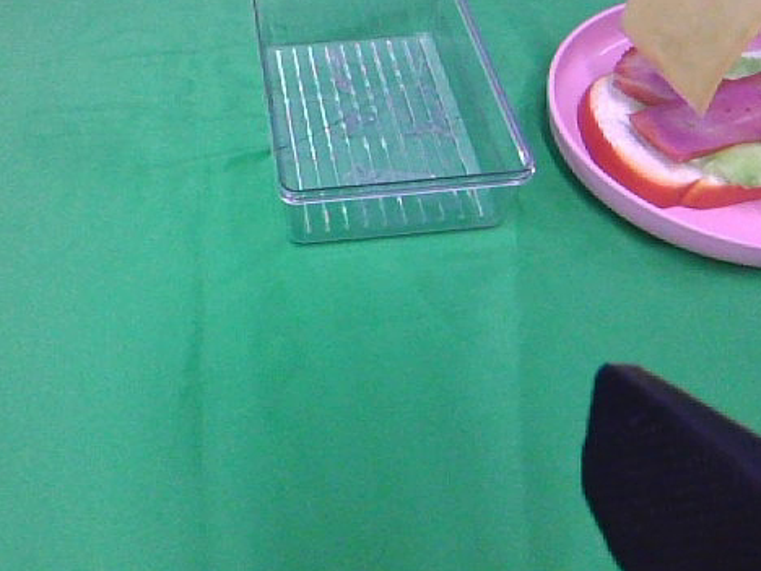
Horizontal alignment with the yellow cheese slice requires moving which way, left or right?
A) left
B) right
B)
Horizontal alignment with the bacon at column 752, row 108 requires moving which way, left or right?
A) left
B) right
B)
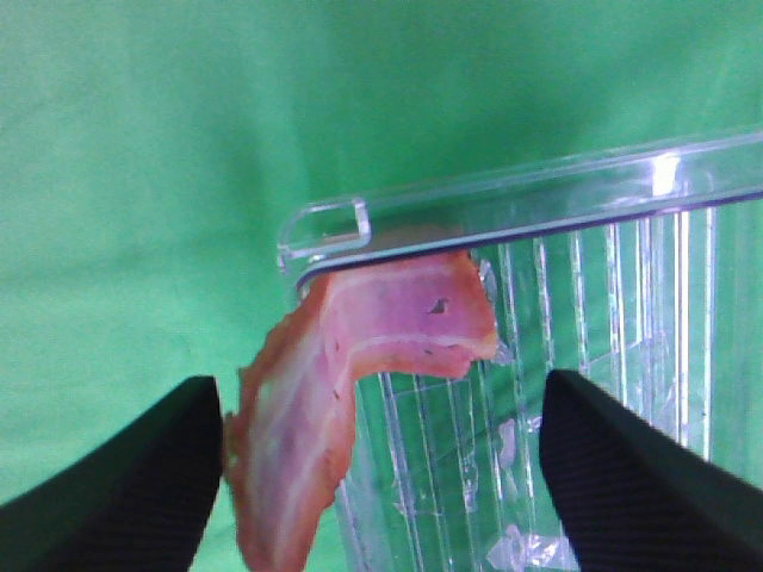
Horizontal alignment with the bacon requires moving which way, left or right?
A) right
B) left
A)
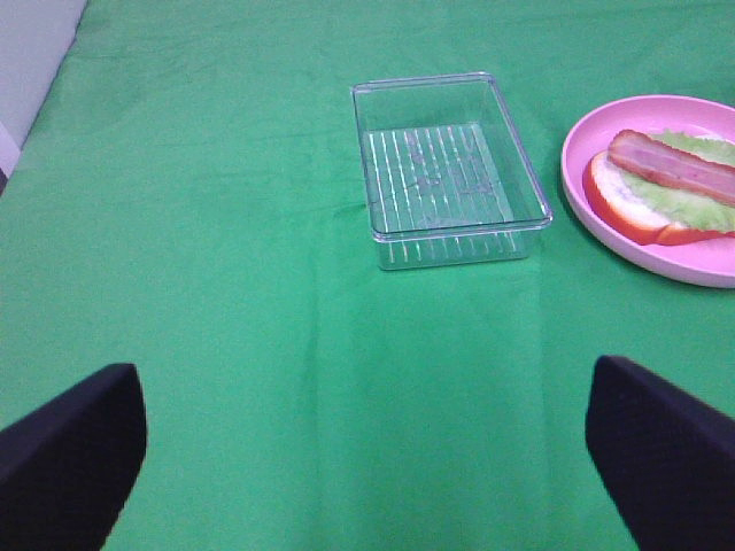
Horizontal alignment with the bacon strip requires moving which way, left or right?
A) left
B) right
B)
